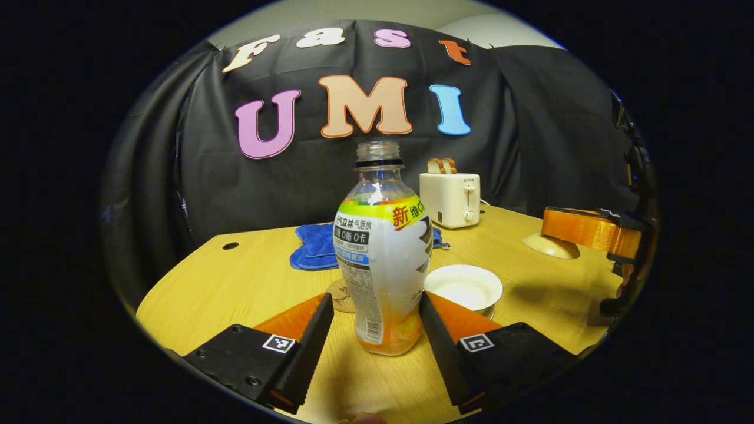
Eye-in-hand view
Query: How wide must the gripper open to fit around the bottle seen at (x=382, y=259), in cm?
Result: It's about 5.7 centimetres across.
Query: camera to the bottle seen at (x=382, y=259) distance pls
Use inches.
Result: About 3.7 inches from the camera.
